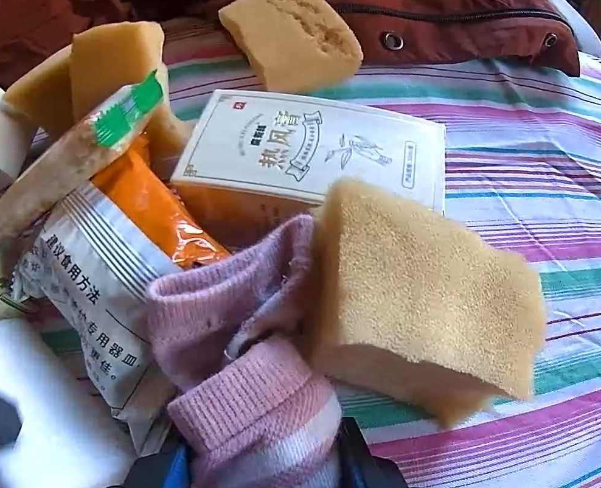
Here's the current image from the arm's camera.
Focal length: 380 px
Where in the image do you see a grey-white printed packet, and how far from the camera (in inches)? <89, 290>, 4.0 inches
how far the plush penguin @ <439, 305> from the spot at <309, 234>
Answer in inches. No plush penguin in this image
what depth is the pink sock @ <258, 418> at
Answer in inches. About 3.2 inches
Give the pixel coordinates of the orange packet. <156, 204>
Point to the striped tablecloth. <538, 193>
